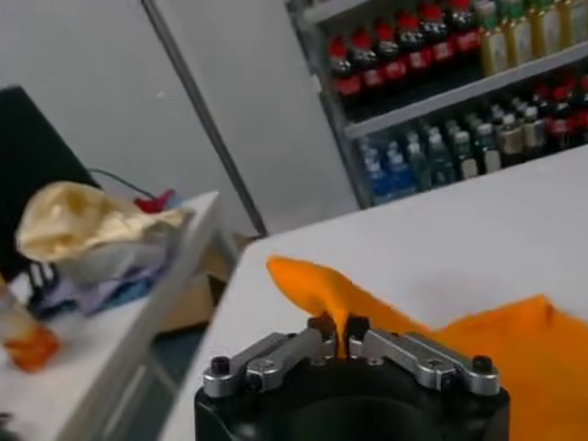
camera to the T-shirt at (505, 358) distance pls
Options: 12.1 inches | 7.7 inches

12.1 inches

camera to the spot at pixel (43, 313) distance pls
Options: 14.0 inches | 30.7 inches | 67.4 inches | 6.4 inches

30.7 inches

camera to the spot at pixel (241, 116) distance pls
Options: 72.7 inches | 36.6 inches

72.7 inches

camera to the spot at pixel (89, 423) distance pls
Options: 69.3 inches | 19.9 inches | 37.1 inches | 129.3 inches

19.9 inches

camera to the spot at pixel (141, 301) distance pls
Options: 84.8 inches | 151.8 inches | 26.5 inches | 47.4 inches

26.5 inches

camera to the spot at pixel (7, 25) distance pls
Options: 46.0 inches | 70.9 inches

70.9 inches

